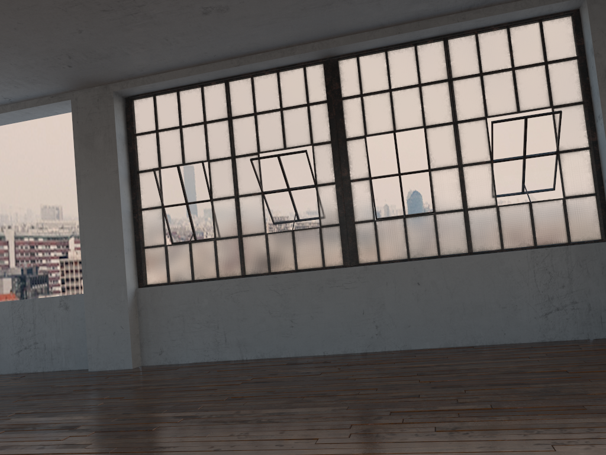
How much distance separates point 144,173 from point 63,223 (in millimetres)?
4846

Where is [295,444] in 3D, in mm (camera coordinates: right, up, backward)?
(-40, -1006, -2616)

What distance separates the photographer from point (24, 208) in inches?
382

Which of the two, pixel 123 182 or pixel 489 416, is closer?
pixel 489 416

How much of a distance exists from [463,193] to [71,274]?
7.85 m

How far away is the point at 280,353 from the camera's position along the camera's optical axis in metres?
5.62

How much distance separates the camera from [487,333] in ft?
16.8

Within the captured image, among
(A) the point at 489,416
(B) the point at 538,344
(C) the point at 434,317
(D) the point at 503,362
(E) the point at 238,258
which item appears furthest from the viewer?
(E) the point at 238,258

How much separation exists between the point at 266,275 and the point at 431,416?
3104 millimetres

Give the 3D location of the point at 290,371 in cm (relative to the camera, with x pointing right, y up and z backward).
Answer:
(-11, -116, -470)

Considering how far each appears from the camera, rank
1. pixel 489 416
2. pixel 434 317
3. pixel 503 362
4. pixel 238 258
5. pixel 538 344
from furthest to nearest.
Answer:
1. pixel 238 258
2. pixel 434 317
3. pixel 538 344
4. pixel 503 362
5. pixel 489 416

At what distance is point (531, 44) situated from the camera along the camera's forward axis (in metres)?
5.23

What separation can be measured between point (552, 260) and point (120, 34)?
15.2ft

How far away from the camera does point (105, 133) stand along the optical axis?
6.05 metres

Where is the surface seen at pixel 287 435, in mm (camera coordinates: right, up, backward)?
(-83, -1017, -2767)

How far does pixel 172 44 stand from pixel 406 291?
342cm

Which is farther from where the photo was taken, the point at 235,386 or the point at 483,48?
the point at 483,48

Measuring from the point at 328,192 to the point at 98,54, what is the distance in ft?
8.95

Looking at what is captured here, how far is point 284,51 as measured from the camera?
18.3ft

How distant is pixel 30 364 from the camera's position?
20.9ft

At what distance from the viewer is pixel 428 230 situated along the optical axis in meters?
5.39

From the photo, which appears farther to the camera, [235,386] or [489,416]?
[235,386]

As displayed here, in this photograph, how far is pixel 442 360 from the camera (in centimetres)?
453
